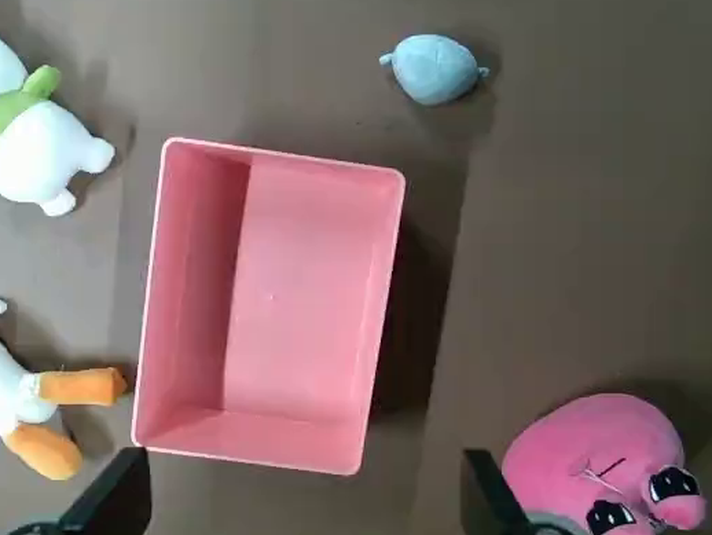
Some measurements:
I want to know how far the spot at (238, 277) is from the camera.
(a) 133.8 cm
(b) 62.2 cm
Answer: b
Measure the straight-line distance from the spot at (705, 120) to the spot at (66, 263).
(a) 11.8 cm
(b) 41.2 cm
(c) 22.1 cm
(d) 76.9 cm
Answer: d
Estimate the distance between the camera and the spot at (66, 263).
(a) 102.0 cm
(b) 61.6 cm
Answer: b
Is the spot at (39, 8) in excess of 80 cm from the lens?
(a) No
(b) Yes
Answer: a
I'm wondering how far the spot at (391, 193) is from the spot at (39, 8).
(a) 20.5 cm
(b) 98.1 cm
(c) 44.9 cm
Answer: c
